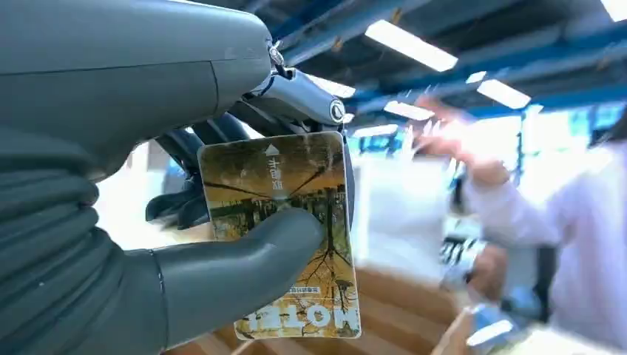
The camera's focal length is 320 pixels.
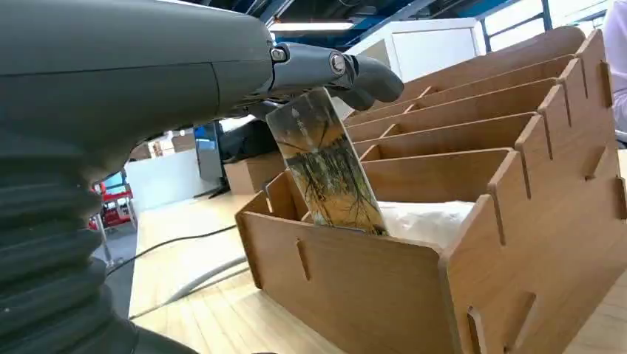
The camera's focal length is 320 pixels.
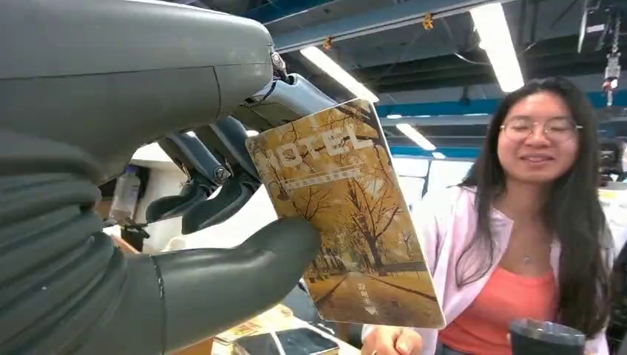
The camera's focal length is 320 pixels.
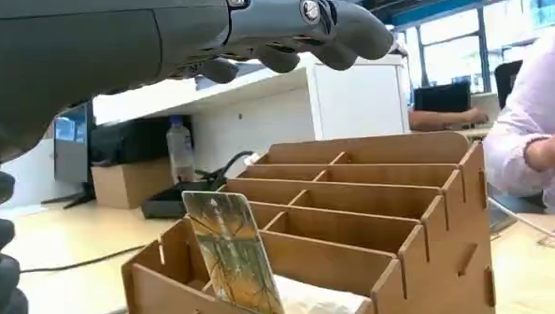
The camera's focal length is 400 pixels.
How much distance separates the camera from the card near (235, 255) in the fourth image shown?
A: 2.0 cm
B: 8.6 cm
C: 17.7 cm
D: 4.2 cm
C
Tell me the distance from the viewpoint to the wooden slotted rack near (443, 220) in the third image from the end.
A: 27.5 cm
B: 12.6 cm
B
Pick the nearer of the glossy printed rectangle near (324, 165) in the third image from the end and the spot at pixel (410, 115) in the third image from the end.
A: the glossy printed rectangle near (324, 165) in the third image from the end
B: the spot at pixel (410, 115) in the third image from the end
A
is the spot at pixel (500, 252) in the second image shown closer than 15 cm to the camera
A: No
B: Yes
B
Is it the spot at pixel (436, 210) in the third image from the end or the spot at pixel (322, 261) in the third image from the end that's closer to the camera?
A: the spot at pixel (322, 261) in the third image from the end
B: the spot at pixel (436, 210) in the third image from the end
B
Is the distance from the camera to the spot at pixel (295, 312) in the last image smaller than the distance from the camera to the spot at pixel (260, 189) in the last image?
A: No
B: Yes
B
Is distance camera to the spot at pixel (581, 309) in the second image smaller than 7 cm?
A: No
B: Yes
A
